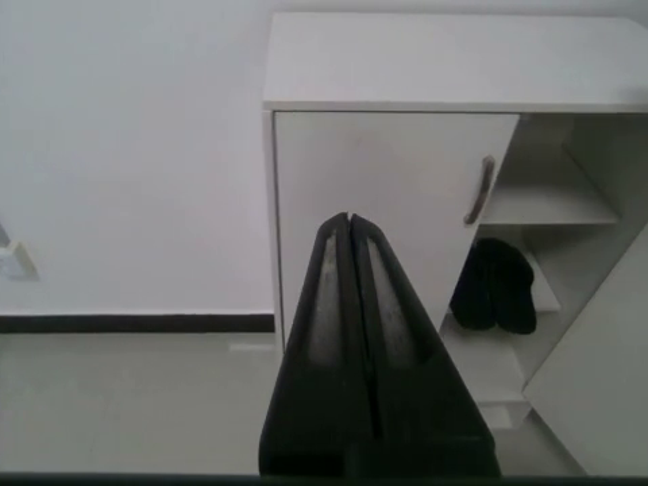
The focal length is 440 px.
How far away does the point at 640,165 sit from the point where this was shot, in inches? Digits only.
22.7
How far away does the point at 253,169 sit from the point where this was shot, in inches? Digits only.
29.6
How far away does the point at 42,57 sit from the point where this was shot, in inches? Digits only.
23.8
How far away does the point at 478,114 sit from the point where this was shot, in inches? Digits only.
16.0
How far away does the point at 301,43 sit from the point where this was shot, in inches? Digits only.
18.7
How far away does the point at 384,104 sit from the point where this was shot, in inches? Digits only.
15.3
